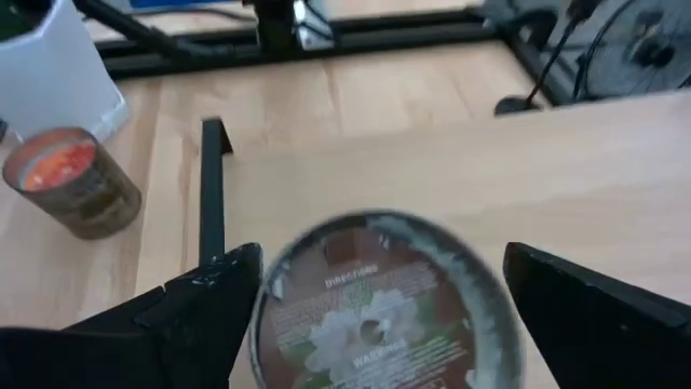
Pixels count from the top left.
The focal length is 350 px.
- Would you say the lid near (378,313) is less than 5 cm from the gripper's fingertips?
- yes
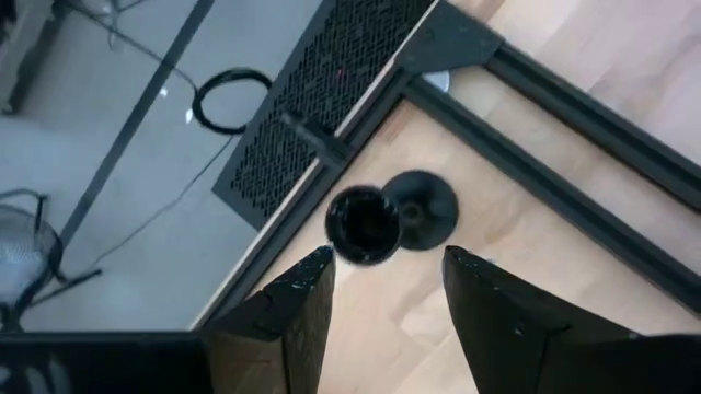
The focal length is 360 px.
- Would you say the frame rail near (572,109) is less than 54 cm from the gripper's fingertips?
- yes
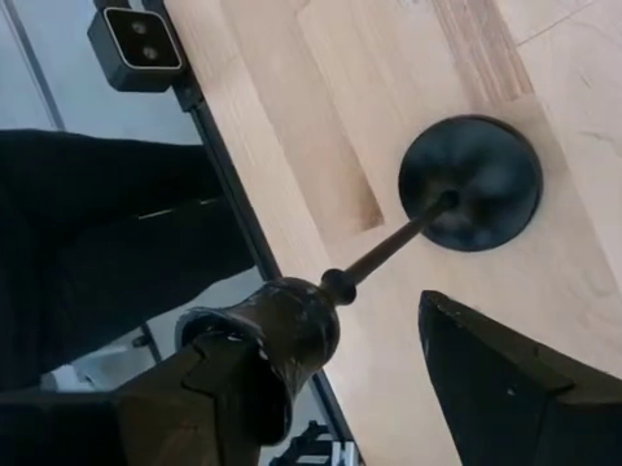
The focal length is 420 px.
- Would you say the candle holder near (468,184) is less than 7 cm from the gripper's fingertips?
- no
